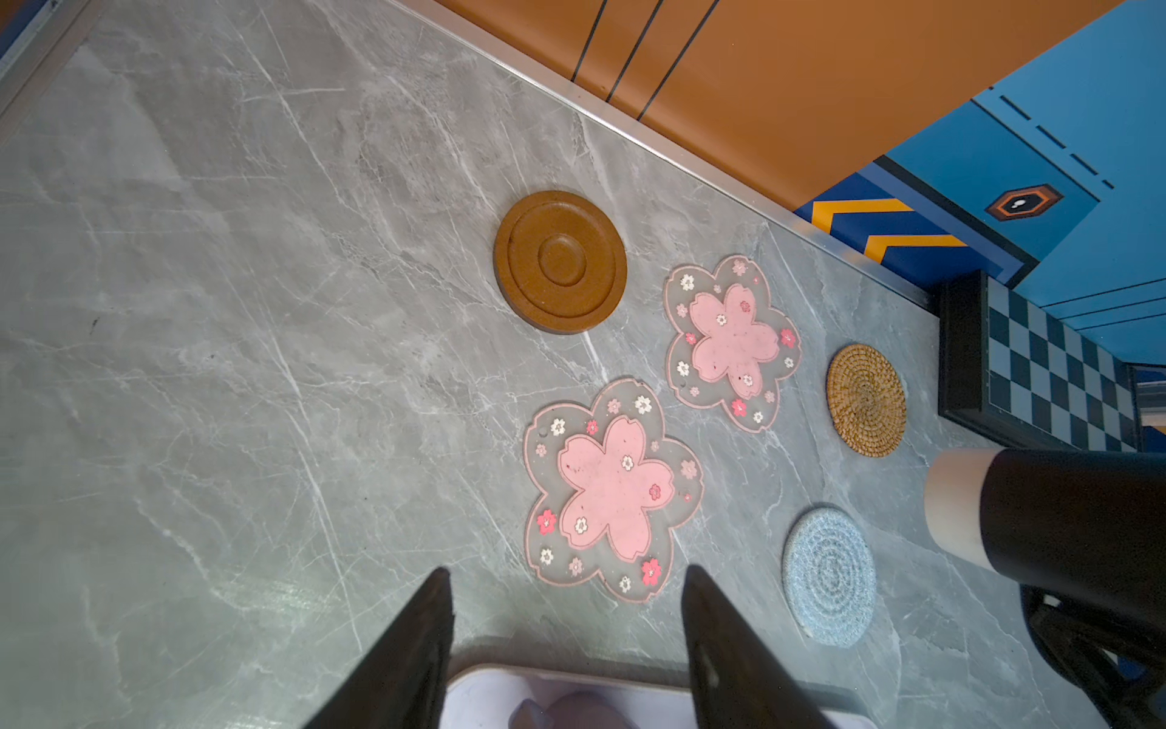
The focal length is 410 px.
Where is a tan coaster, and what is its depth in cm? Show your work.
Location: (866, 400)
Opposite edges: (862, 344), (870, 456)
Size in pixels = √((870 − 862)² + (456 − 344)²) = 112 px
Physical size ≈ 10.7 cm
Depth = focal length × physical size / size in pixels = 410 × 10.7 / 112 = 39.2 cm
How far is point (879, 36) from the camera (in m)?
0.293
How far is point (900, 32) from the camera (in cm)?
28.7
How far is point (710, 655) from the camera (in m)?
0.076
